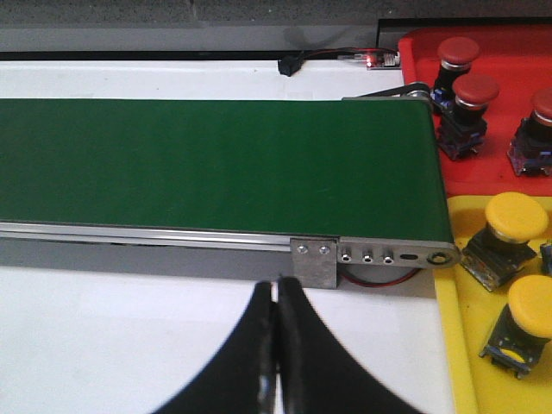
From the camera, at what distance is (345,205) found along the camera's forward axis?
31.2 centimetres

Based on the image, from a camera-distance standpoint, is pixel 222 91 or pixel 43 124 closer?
pixel 43 124

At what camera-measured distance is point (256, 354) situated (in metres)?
0.077

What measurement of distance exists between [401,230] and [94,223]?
8.88 inches

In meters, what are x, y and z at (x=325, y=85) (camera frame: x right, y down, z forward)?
(0.064, -0.135, 0.518)

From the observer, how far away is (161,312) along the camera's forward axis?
13.82 inches

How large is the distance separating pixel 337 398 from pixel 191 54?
0.576 metres

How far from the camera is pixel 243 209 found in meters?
0.319

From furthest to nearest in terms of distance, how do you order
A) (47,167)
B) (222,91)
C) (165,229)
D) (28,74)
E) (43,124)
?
1. (28,74)
2. (222,91)
3. (43,124)
4. (47,167)
5. (165,229)

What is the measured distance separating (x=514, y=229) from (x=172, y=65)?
464 mm

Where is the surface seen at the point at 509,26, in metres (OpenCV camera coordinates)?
(0.269, -0.194, 0.488)

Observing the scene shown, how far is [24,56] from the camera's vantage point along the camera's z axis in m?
0.614

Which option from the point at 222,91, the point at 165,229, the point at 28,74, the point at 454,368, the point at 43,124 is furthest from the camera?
the point at 28,74

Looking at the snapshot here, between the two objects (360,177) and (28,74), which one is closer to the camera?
(360,177)

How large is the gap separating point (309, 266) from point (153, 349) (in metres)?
0.138

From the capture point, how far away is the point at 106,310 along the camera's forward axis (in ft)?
1.173

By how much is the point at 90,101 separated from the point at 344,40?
0.314 metres

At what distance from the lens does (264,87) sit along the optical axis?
52.8 centimetres

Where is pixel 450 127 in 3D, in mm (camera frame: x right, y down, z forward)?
(168, -66, 405)

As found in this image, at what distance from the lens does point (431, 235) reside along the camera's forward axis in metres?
0.289

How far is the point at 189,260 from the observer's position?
0.381 meters

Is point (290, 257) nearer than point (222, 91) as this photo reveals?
Yes

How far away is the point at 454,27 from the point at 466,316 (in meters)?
0.342
